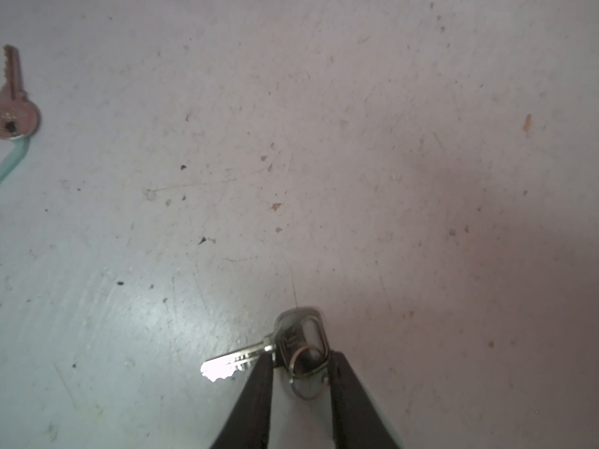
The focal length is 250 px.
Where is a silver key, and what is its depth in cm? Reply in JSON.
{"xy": [288, 339], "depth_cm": 10.2}
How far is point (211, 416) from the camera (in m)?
0.103
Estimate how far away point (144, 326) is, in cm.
10.6
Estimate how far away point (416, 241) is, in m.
0.106
